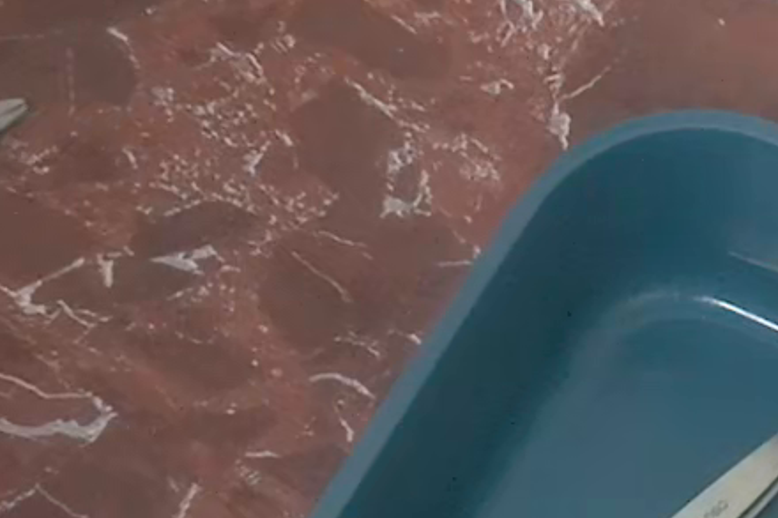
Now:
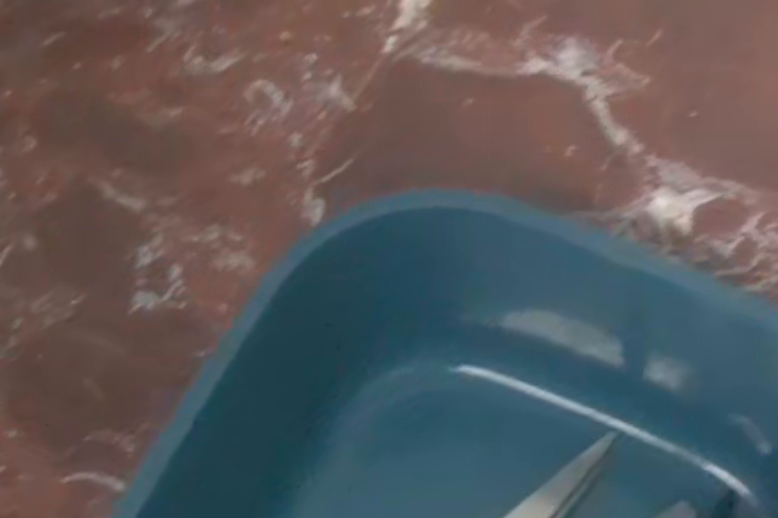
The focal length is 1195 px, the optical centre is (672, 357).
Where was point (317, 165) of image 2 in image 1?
[566, 79]
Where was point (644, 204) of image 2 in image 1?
out of view
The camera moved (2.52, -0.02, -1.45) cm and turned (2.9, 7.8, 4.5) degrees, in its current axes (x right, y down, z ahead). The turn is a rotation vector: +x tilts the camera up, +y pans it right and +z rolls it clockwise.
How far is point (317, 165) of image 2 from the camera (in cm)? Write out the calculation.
In image 1: (566, 79)
Lens distortion: small, but non-square pixels can throw off triangulation
Depth by eye ~ 38.6 cm
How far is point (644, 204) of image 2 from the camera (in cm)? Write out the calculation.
In image 1: out of view, so can't triangulate
Depth by eye ~ 39.7 cm
